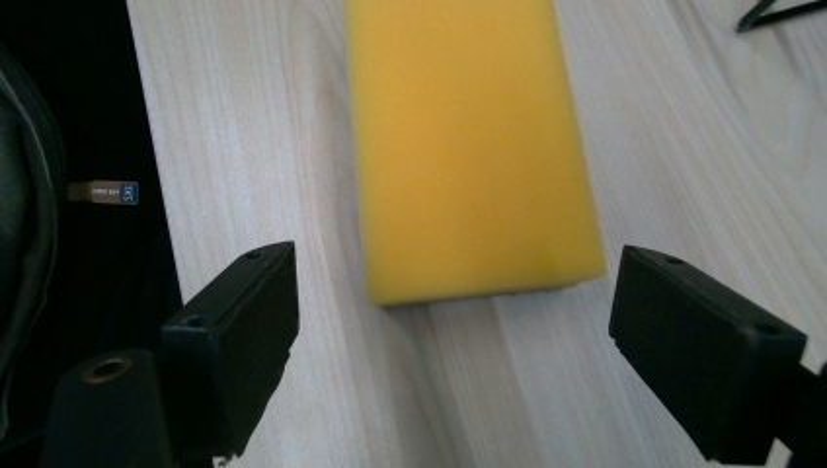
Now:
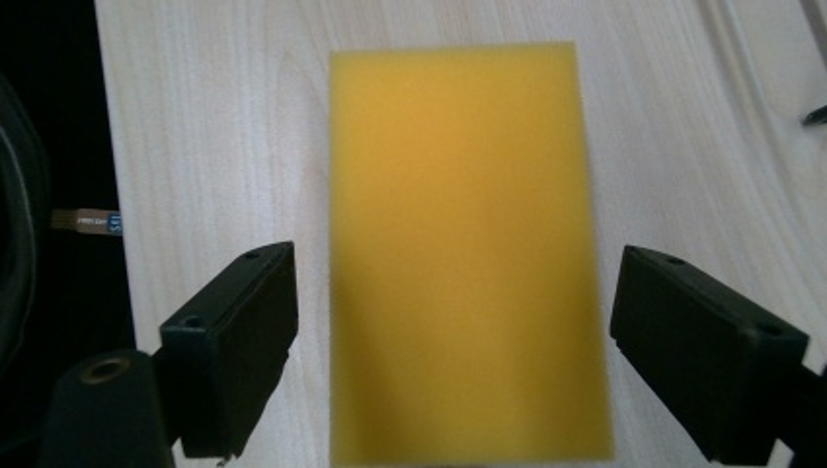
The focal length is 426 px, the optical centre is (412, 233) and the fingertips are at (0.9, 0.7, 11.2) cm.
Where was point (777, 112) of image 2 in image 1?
[714, 23]
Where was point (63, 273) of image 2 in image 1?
[81, 242]
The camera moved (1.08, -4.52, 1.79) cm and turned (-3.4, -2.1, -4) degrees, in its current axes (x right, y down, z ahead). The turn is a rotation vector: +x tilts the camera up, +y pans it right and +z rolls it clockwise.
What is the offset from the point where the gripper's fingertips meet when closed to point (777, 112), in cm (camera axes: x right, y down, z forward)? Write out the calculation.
Same point in image 1: (714, 23)
Lens distortion: small
Without the rotation = (714, 23) rotated by (3.4, 2.1, 4) degrees = (764, 8)
Shift in y = 8 - 112 = -104 px
Pixels from centre = 8 - 233 = -225 px
Depth = (focal length · move down - pixels from centre · move ahead) / shift = (426 · (-4.52) - (-225) · 1.79) / (-104) = (-1925.52 - (-402.75)) / (-104) = -1522.77 / (-104) = 14.6 cm
Right of the camera = (x - centre x) · depth / focal length = (777 - 412) · 14.6 / 426 = 12.5 cm
Down from the camera = (y - centre y) · depth / focal length = (112 - 233) · 14.6 / 426 = -4.1 cm
From the fingertips = (right, down, depth) - fingertips = (12.5, -4.1, 14.6) - (0.9, 0.7, 11.2) = (11.6, -4.8, 3.4) cm
If I closed now, would that point be between the fingertips? no
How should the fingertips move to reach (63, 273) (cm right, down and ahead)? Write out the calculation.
Same point in image 1: (81, 242)
Lens distortion: small
Without the rotation = (81, 242) rotated by (3.4, 2.1, 4) degrees = (106, 195)
Shift in y = 195 - 273 = -78 px
Pixels from centre = 195 - 233 = -38 px
Depth = (focal length · move down - pixels from centre · move ahead) / shift = (426 · (-4.52) - (-38) · 1.79) / (-78) = (-1925.52 - (-68.02)) / (-78) = -1857.5 / (-78) = 23.8 cm
Right of the camera ≈ -19.8 cm
Down from the camera ≈ 2.3 cm
From the fingertips = (right, down, depth) - fingertips = (-19.8, 2.3, 23.8) - (0.9, 0.7, 11.2) = (-20.7, 1.6, 12.6) cm
If I closed now, would that point be between the fingertips? no
